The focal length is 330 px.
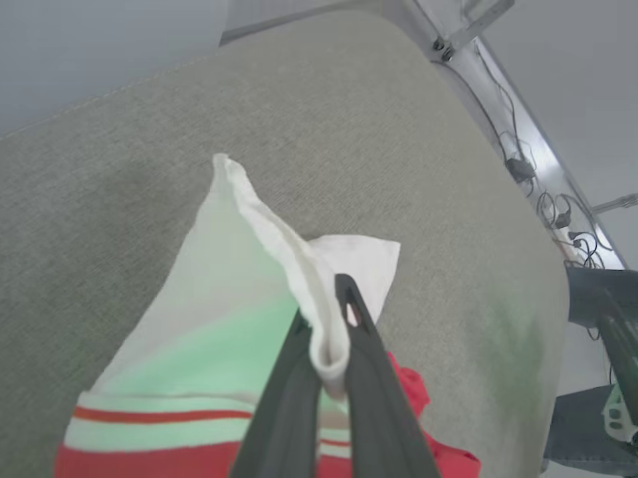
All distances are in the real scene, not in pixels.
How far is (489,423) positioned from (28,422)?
30.6 centimetres

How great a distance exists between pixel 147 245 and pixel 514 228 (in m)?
0.39

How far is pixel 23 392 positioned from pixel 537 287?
0.45 m

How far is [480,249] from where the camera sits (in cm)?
32.3

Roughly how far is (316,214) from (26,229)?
0.504 feet

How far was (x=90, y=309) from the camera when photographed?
0.15m

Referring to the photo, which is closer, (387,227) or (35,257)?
(35,257)

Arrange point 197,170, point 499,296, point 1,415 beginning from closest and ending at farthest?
point 1,415, point 197,170, point 499,296

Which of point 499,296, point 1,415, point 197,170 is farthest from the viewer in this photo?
point 499,296

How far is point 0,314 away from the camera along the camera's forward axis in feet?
0.45

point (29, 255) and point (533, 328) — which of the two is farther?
point (533, 328)

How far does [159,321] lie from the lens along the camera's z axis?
0.531 feet

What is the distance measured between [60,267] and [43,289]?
0.01 metres

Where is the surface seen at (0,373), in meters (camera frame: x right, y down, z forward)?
(-0.129, 0.055, 0.133)

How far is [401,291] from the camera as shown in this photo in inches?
9.75

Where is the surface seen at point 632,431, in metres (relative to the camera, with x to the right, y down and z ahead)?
(0.250, 0.155, 0.238)

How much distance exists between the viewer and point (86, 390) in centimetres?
14.5

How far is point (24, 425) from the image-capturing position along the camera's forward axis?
13.2 cm

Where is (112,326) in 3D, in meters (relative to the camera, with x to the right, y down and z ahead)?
(-0.096, 0.041, 0.156)

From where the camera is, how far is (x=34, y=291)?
5.75 inches

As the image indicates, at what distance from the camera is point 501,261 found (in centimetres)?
33.9

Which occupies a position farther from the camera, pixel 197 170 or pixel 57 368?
pixel 197 170

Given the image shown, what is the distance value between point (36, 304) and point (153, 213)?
65 mm
